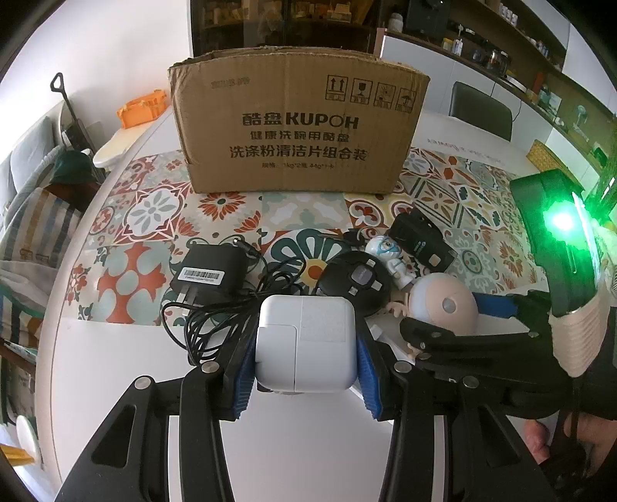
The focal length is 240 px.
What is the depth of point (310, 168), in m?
0.225
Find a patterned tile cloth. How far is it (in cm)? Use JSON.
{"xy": [144, 229], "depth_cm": 22.0}
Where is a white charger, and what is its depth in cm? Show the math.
Location: (305, 351)
Opposite edges: (256, 343), (355, 343)
Size in the image = 355 - 256 = 99 px
Actual size ~ 4.1 cm
Distance = focal length * actual size / size in the image = 240 * 4.1 / 99 = 9.9 cm
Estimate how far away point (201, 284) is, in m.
0.155
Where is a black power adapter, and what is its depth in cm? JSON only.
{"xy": [213, 272], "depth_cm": 16.1}
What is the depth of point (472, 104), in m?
0.530
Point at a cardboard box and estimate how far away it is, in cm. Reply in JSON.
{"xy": [305, 119], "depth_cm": 17.9}
